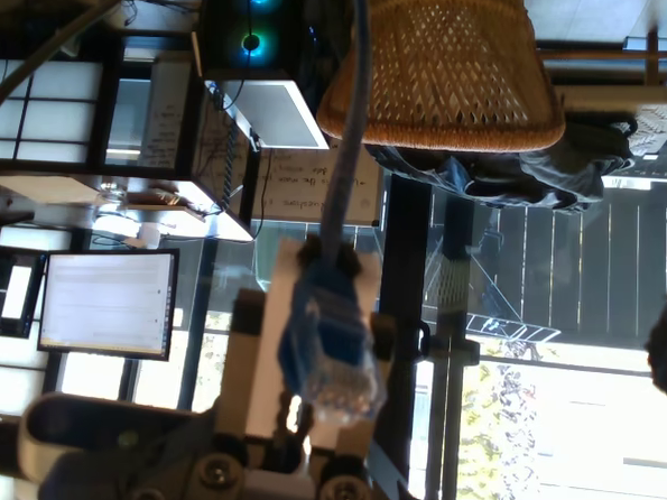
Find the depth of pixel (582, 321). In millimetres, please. 3046 millimetres
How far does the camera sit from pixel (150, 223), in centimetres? 201.8 centimetres
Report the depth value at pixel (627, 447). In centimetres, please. 302.7 centimetres
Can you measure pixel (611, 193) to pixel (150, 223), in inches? 84.4 inches
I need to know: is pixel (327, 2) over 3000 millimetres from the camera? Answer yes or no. No
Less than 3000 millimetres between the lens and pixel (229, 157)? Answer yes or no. Yes
